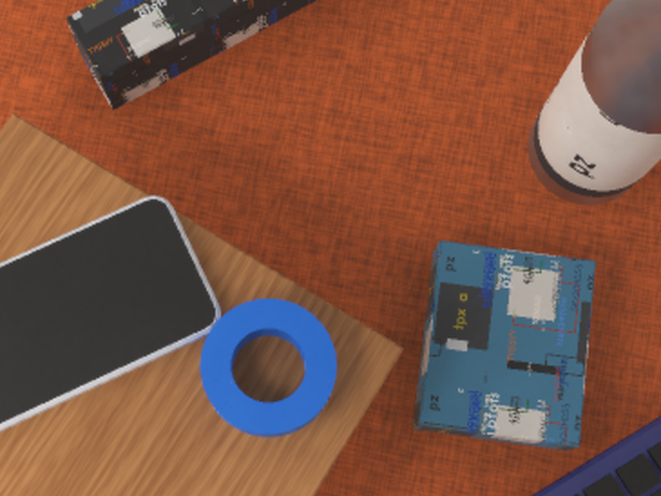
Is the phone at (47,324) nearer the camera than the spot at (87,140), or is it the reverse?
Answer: the phone at (47,324)
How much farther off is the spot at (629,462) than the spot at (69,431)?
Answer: 7.4 cm
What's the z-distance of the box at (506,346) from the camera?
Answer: 56.2 cm
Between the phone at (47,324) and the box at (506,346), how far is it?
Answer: 22.2 cm
